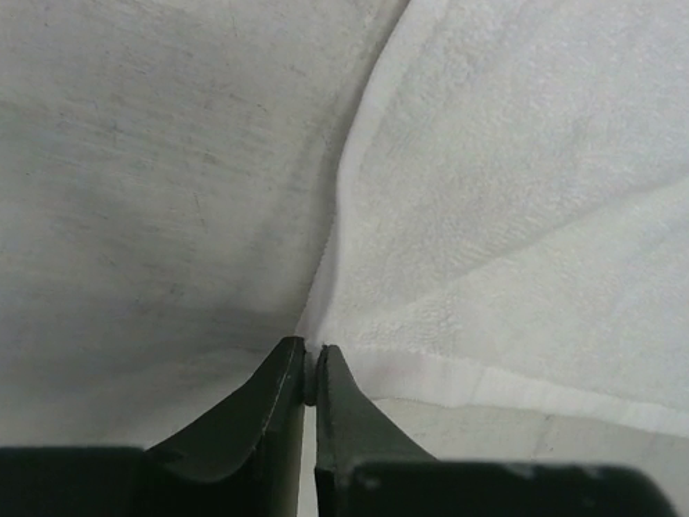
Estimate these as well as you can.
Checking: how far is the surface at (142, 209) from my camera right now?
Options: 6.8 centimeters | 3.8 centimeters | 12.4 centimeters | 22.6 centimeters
12.4 centimeters
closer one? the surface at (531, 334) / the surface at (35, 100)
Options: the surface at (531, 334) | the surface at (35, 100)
the surface at (35, 100)
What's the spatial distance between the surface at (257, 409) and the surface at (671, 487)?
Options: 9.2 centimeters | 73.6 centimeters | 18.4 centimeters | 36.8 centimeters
36.8 centimeters
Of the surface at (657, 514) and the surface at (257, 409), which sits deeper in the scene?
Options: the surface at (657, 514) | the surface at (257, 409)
the surface at (257, 409)
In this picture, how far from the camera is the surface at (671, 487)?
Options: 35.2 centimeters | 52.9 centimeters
35.2 centimeters
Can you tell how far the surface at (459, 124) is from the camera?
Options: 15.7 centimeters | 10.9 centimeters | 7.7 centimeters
15.7 centimeters
